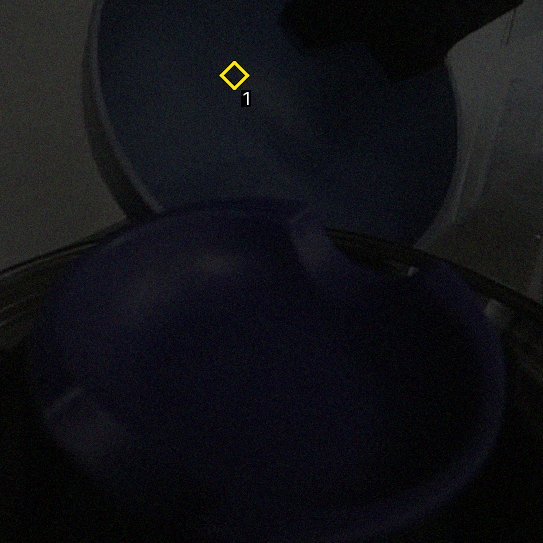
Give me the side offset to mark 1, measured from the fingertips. 0.4 inches left
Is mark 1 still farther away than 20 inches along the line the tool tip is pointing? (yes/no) no
